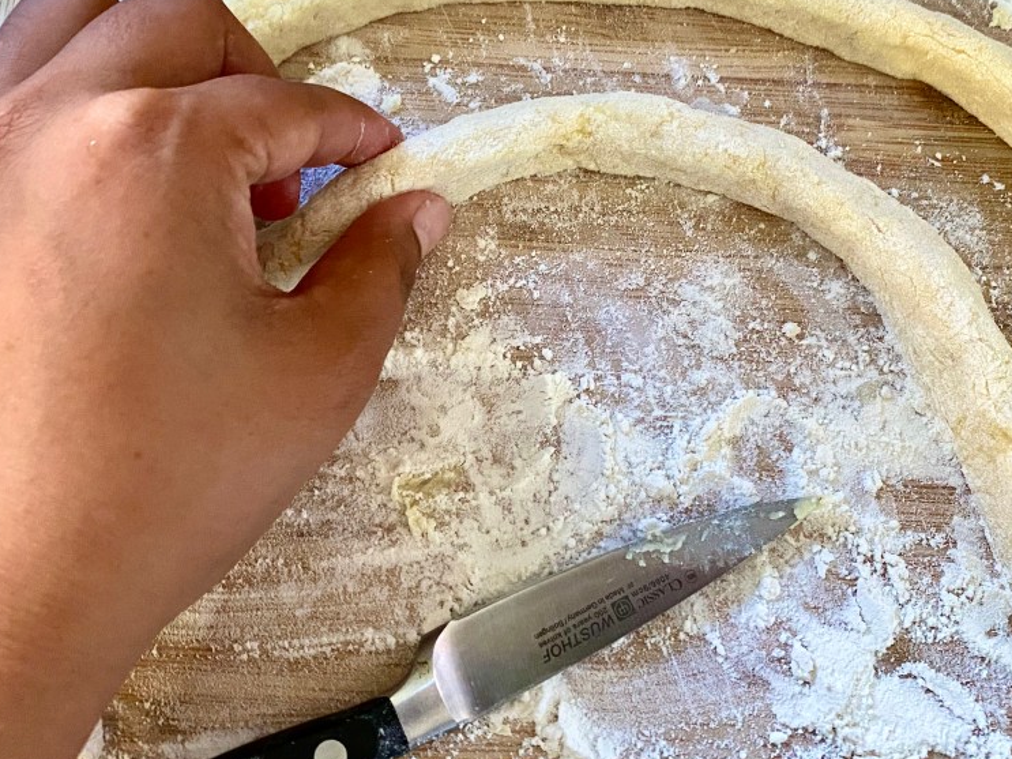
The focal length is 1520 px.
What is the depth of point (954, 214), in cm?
37.3
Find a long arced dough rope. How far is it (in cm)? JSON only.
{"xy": [849, 32], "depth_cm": 36.8}
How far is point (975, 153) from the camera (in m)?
0.376
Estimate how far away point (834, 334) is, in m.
0.366
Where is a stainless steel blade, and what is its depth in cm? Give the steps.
Location: (575, 615)
Edge pixels: (398, 706), (800, 500)
Apparent span = √((800 - 398)² + (706 - 500)²) = 452 px
Physical span ≈ 10.2 cm
Distance = focal length · physical span / apparent span = 1520 · 10.2 / 452 = 34.3 cm
